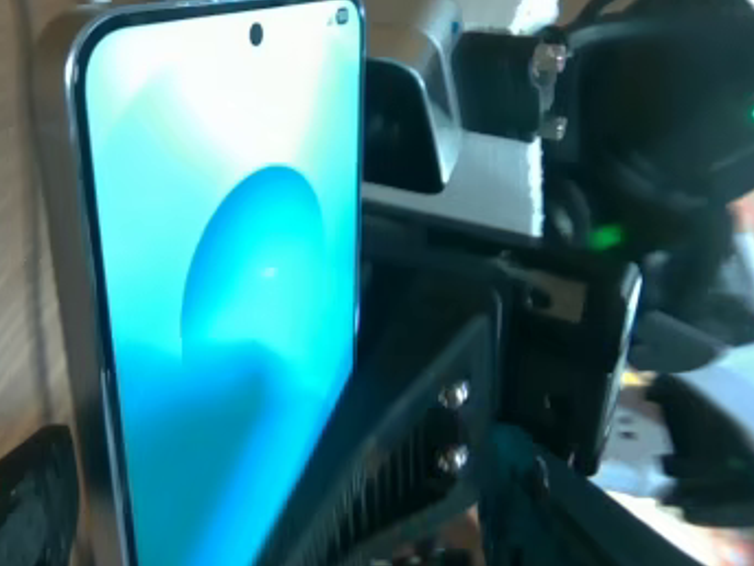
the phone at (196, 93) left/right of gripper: left
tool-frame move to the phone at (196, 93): 1.1 cm to the left / 4.6 cm up / 1.7 cm forward
